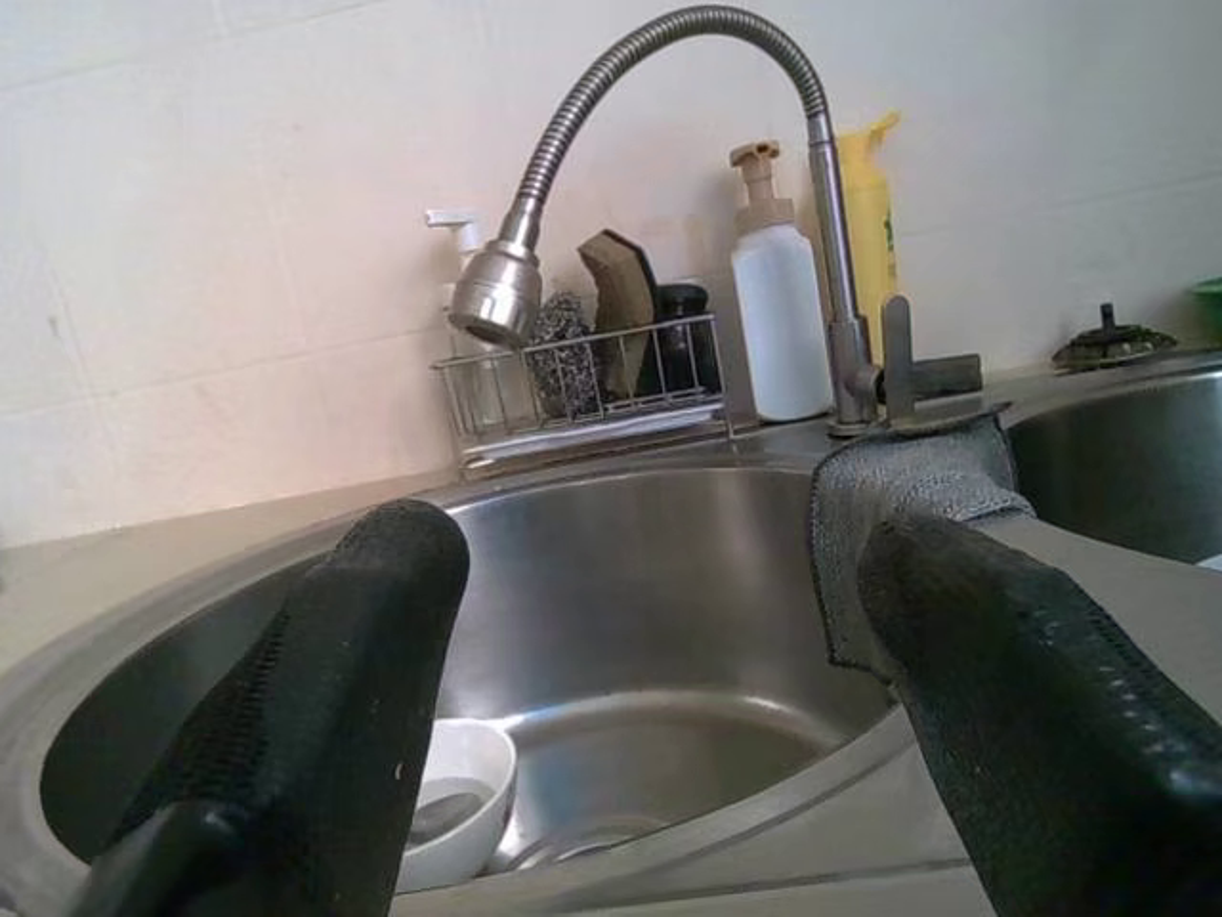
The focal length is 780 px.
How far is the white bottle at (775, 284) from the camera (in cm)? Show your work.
Real size ≈ 19.4 cm
Edge pixels: (754, 144), (797, 418)
Size in the image = √((797 - 754)² + (418 - 144)²) = 277 px
Depth = focal length · real size / size in the image = 780 · 19.4 / 277 = 54.6 cm
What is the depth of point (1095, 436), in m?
0.49
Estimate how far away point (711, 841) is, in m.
0.16
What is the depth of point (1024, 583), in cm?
7.4
